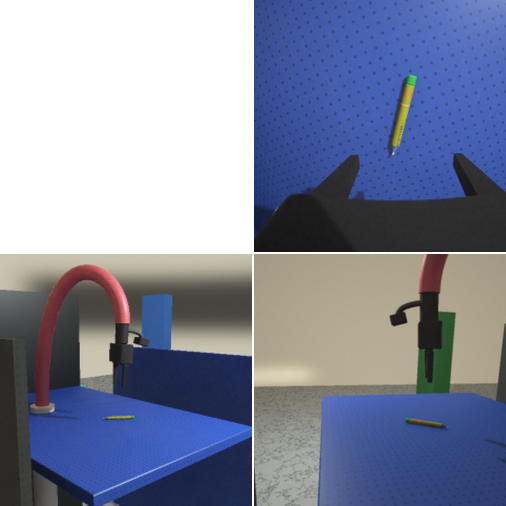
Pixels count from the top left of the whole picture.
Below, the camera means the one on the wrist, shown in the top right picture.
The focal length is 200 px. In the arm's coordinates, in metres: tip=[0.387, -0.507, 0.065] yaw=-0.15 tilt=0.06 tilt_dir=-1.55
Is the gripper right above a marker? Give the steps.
Marker: pixel (403, 112)
Going straight down, the gripper lands at: (404, 117)
Offset right in the picture ≈ -0.001 m
Offset up in the picture ≈ 0.007 m
Picture right, in the arm's axes = (cos(yaw), sin(yaw)) = (cos(-0.15), sin(-0.15)) = (0.989, -0.149)
Picture up, in the arm's axes = (-sin(yaw), cos(yaw)) = (0.149, 0.989)
Move = offset right · picture right + offset up · picture up = -0.001 · (0.989, -0.149) + 0.007 · (0.149, 0.989) = (0.000, 0.007) m
Target = tip + move = (0.387, -0.507) + (0.000, 0.007) = (0.387, -0.500) m
Distance to move = √(0.000² + 0.007²) = 0.007 m
Lined up (within 0.02 m)? 0.007 < 0.02, so yes
